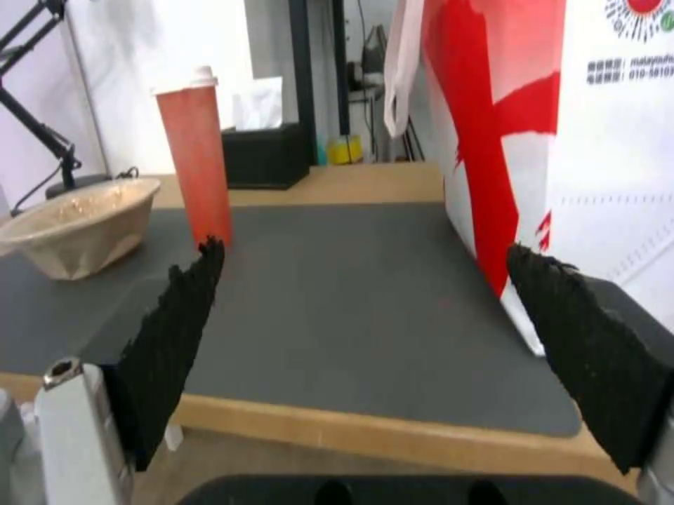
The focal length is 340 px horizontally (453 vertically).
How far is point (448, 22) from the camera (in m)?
0.289
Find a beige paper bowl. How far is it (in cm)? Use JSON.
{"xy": [79, 224], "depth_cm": 42.2}
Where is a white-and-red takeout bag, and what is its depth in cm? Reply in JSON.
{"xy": [562, 139], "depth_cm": 23.0}
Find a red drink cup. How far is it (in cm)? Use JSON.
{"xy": [194, 169], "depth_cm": 46.6}
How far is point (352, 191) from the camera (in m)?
0.696
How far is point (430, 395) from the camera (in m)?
0.254
